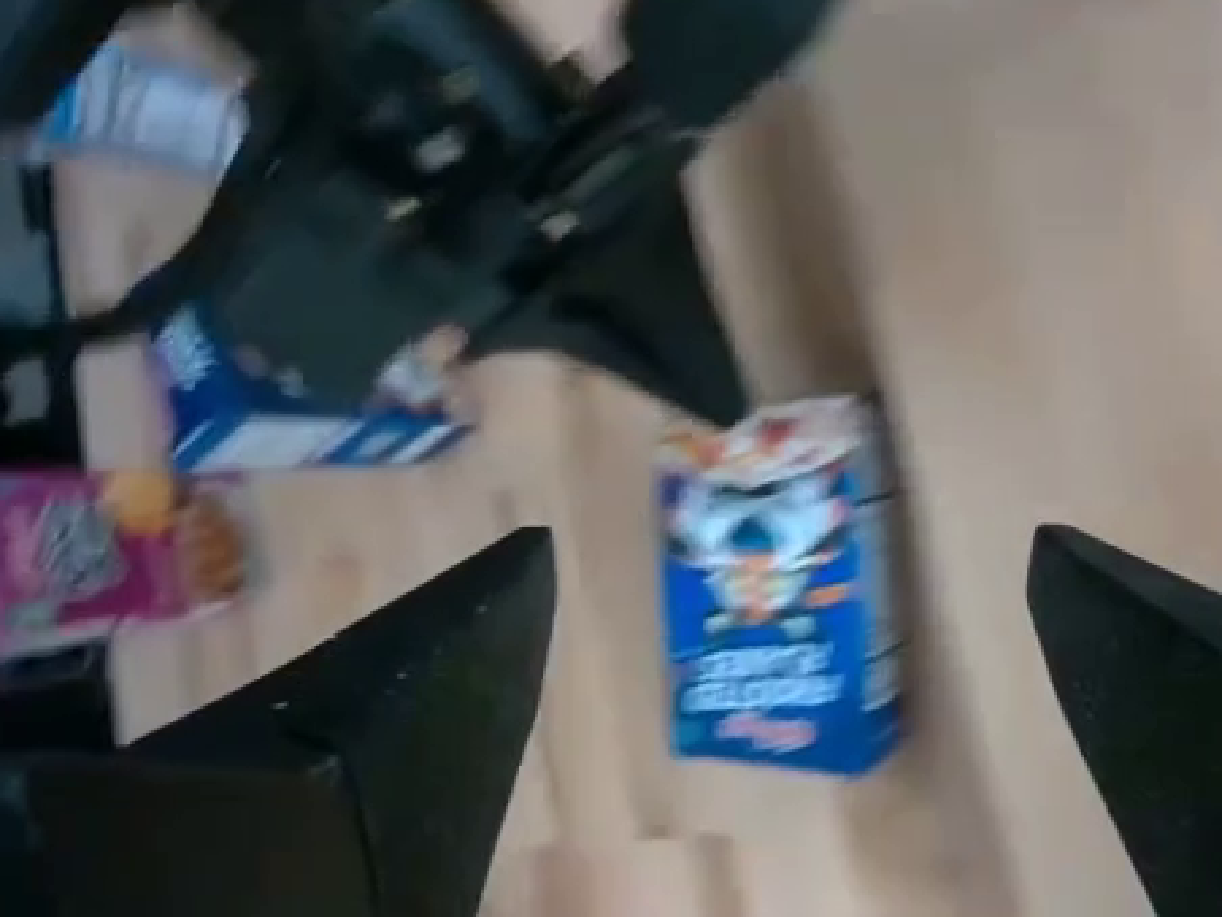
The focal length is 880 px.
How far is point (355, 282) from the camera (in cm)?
17.2
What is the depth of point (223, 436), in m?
0.302
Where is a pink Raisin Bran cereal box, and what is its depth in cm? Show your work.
Location: (77, 553)
Edges: (76, 471), (112, 632)
Span in the image = sqrt((112 - 76)**2 + (632 - 471)**2) = 165 px
Actual span ~ 7.9 cm
Depth = focal length * actual span / span in the image = 880 * 7.9 / 165 = 42.1 cm
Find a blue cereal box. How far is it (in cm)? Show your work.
Location: (774, 488)
Edges: (769, 409), (788, 763)
Span in the image = sqrt((788 - 769)**2 + (763 - 409)**2) = 355 px
Actual span ~ 11.5 cm
Depth = focal length * actual span / span in the image = 880 * 11.5 / 355 = 28.5 cm
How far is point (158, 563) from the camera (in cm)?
42.6
